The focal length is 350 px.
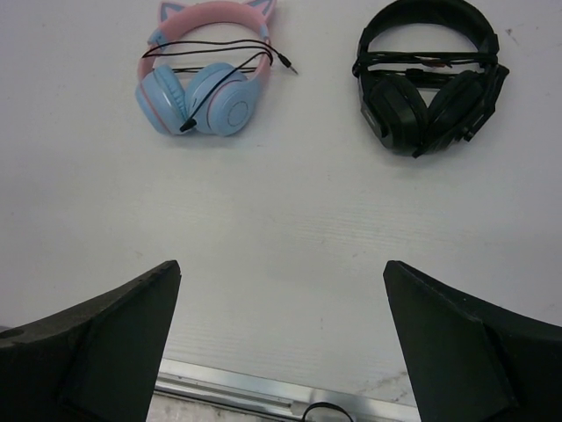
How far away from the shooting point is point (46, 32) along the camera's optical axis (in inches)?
21.23

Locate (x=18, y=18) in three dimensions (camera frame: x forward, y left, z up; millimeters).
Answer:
(555, 433, 316)

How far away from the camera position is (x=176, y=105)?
395 millimetres

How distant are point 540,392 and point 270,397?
0.361 metres

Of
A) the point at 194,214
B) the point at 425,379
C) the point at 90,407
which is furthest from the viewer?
the point at 194,214

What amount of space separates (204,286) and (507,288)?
335 millimetres

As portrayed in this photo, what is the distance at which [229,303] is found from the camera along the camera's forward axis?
0.403 m

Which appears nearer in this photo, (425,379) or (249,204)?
(425,379)

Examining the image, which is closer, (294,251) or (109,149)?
(294,251)

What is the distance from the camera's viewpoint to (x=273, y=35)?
47.1 centimetres

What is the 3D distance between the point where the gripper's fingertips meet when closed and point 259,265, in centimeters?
26.3

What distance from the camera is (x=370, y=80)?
0.387 meters

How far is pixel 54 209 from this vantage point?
0.468m

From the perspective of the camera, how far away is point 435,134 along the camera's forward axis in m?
0.349

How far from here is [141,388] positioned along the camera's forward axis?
110 mm

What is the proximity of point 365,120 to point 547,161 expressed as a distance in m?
0.206

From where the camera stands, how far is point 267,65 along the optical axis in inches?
17.26

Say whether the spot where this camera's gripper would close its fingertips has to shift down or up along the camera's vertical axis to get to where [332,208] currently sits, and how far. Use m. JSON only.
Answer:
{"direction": "up", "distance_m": 0.029}

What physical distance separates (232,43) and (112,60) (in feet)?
0.604

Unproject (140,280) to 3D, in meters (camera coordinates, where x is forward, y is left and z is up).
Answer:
(0.118, 0.049, -0.023)

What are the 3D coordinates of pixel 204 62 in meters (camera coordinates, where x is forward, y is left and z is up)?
(0.480, 0.113, 0.210)

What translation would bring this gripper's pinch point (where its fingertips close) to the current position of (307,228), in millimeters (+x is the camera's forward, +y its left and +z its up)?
(259, -28, 6)

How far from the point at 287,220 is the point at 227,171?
100 mm

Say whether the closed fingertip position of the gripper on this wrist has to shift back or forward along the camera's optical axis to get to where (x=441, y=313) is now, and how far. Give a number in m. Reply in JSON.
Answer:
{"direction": "back", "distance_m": 0.052}

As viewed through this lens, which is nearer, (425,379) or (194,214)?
(425,379)

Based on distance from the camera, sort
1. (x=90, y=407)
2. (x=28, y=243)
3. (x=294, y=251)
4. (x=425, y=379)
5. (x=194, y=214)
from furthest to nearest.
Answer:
(x=28, y=243)
(x=194, y=214)
(x=294, y=251)
(x=425, y=379)
(x=90, y=407)

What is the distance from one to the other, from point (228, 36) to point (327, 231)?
310mm
